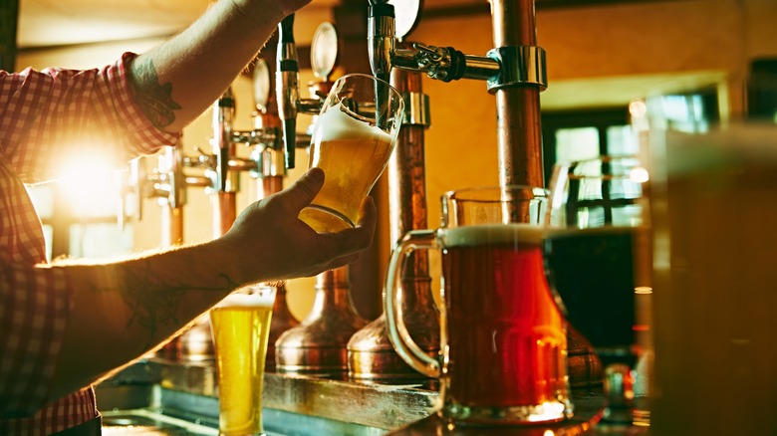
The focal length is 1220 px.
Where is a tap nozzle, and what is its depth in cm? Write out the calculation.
Location: (287, 86)
Edges: (287, 18), (289, 167)
Apparent size = sqrt((289 - 287)**2 + (167 - 18)**2) = 149 px
Physical size ~ 17.0 cm
Distance from the camera = focal length * physical size / apparent size = 1220 * 17.0 / 149 = 139.2 cm
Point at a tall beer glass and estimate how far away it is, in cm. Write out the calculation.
Location: (489, 310)
Edges: (473, 190), (505, 423)
Apparent size = sqrt((505 - 473)**2 + (423 - 190)**2) = 235 px
Physical size ~ 18.6 cm
Distance from the camera = focal length * physical size / apparent size = 1220 * 18.6 / 235 = 96.6 cm
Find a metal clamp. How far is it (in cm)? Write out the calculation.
Location: (518, 67)
Edges: (486, 81), (544, 65)
Apparent size = sqrt((544 - 486)**2 + (81 - 65)**2) = 60 px
Physical size ~ 5.7 cm
Distance from the camera = focal length * physical size / apparent size = 1220 * 5.7 / 60 = 115.9 cm
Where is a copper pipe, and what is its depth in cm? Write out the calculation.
Location: (416, 278)
Edges: (392, 379), (416, 72)
Apparent size = sqrt((416 - 392)**2 + (379 - 72)**2) = 308 px
Physical size ~ 33.8 cm
Distance from the camera = focal length * physical size / apparent size = 1220 * 33.8 / 308 = 133.9 cm
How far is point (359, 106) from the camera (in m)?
1.097
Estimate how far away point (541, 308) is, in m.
0.966
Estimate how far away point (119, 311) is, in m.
1.024
